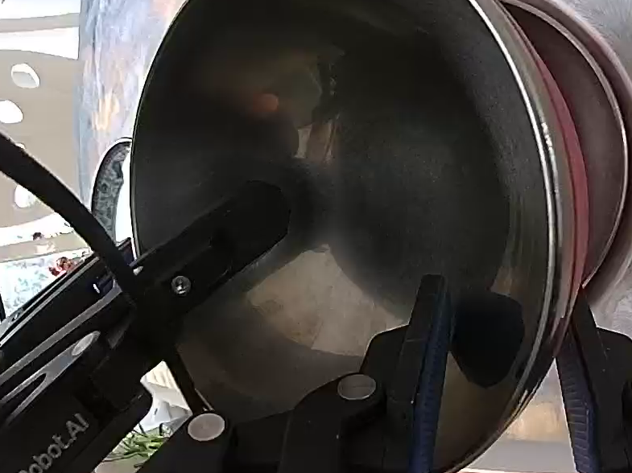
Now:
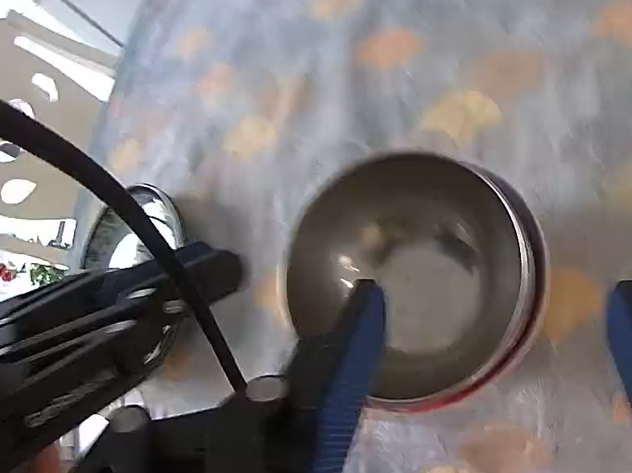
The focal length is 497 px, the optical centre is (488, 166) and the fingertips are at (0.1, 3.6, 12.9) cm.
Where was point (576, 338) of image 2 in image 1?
out of view
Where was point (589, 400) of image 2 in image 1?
out of view
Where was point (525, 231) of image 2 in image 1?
[599, 69]
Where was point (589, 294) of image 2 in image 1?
out of view
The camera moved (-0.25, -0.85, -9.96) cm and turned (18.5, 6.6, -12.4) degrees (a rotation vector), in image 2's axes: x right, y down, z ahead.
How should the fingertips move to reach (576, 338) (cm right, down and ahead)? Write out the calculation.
In image 1: out of view, so can't triangulate
Depth: about 28.2 cm
Right of the camera: about 5.3 cm
Down from the camera: about 10.3 cm
From the fingertips = (right, down, depth) - fingertips = (5.3, 10.3, 28.2) - (0.1, 3.6, 12.9) = (5.2, 6.7, 15.3) cm
Between the fingers? no
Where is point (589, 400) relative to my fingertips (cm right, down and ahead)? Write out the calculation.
In image 1: out of view, so can't triangulate
Depth: about 26.8 cm
Right of the camera: about 6.0 cm
Down from the camera: about 13.9 cm
From the fingertips = (right, down, depth) - fingertips = (6.0, 13.9, 26.8) - (0.1, 3.6, 12.9) = (5.9, 10.3, 13.9) cm
Between the fingers? no
